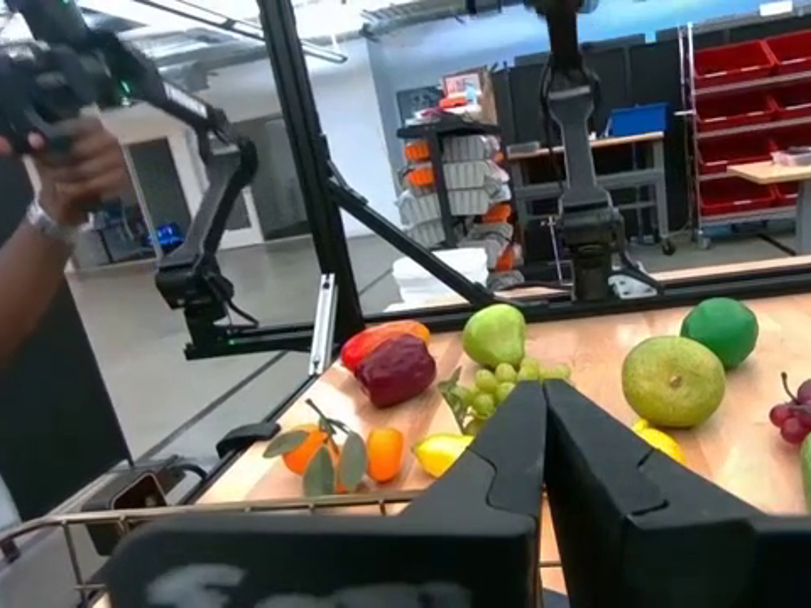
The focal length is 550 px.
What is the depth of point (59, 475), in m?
2.10
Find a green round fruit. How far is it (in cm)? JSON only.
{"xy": [722, 321], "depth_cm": 51.5}
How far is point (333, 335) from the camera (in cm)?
75.2
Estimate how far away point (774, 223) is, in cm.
412.0
